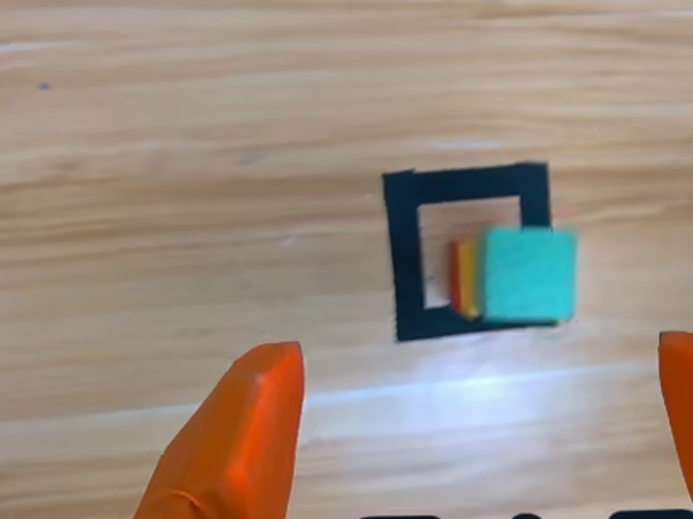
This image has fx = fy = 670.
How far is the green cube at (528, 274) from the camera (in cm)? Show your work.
True size ≈ 4.3 cm
Endpoints: (480, 274), (575, 274)
Size in the image = 575 - 480 = 95 px
Depth = focal length × true size / size in the image = 670 × 4.3 / 95 = 30.3 cm
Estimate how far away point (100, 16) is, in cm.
37.9
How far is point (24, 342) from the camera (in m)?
0.391
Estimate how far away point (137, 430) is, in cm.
40.2
